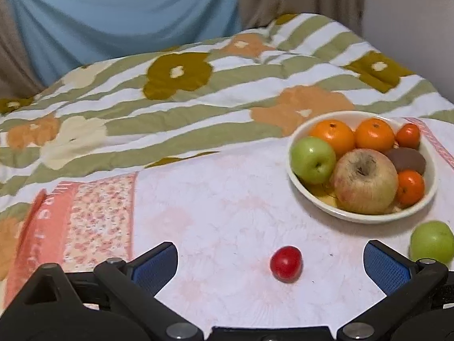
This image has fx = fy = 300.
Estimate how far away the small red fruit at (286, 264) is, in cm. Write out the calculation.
Actual size ≈ 3.3 cm
Edge pixels: (269, 264), (303, 264)
Size in the image = 303 - 269 = 34 px
Depth = focal length * actual size / size in the image = 300 * 3.3 / 34 = 29.1 cm
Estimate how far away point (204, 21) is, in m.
1.361
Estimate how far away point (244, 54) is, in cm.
106.4
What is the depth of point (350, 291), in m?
0.276
